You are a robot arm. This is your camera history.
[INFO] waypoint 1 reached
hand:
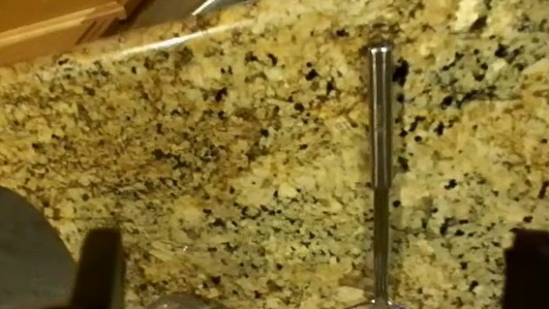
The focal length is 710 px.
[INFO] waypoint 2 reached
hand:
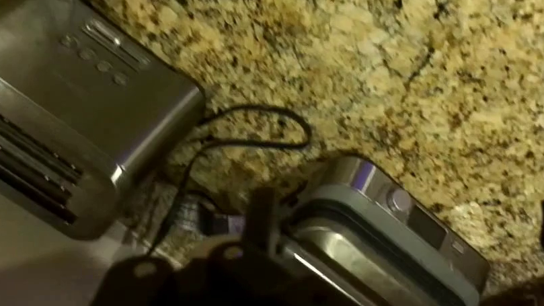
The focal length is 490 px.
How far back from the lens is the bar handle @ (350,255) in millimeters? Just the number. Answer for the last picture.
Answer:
597
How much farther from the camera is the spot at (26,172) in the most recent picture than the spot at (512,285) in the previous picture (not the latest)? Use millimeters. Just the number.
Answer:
452
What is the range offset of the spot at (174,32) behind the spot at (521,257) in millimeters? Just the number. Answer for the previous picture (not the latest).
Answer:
414
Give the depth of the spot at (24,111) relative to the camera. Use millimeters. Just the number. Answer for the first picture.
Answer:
623
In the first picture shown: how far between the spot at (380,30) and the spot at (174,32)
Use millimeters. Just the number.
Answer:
160
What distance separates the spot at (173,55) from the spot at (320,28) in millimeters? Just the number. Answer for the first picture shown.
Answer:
120
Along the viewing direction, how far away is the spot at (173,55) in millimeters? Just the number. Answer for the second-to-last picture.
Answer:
579
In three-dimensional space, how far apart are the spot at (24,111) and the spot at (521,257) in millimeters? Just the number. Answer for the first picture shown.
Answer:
542
